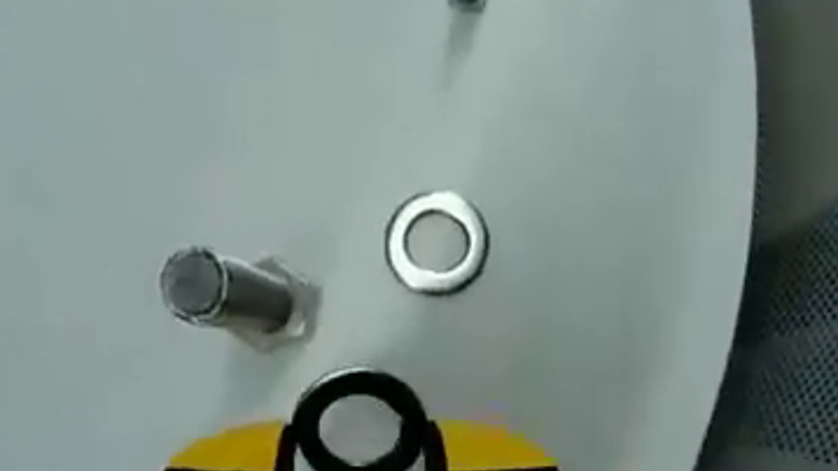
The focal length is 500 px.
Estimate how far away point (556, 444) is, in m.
0.149
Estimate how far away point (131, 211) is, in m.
0.197
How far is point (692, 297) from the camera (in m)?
0.154
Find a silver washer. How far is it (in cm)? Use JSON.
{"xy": [451, 206], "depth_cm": 17.8}
